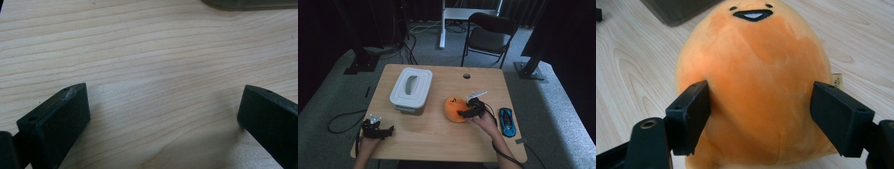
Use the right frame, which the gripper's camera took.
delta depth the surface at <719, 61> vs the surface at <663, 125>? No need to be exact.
About 29mm.
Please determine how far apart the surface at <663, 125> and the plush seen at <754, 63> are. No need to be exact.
About 56mm.
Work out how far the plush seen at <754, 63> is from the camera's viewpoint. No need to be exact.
About 91mm.
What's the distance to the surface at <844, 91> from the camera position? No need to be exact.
About 172mm.
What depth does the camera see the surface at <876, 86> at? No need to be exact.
About 169mm.
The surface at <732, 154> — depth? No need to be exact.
About 98mm.
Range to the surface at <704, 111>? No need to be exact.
About 84mm.
